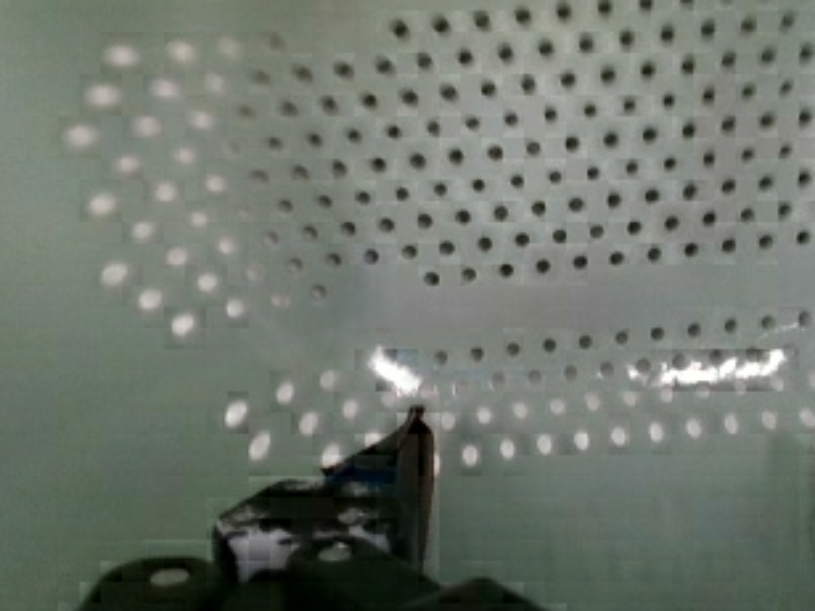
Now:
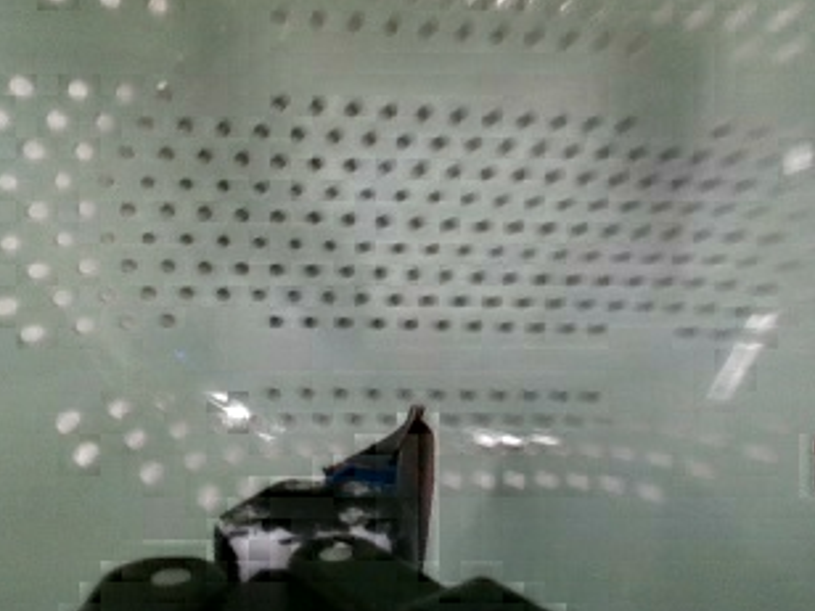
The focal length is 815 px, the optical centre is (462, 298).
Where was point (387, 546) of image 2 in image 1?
on the gripper
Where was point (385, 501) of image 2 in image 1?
on the gripper
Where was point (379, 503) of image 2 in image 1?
on the gripper
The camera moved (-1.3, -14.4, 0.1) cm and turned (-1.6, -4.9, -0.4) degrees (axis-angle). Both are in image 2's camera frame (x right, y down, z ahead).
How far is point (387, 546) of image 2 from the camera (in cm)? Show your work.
Match in image 1: it moves with the camera, so can't triangulate
Estimated depth ~ 10.9 cm
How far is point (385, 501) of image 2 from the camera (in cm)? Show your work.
Match in image 1: it moves with the camera, so can't triangulate
Estimated depth ~ 11.9 cm
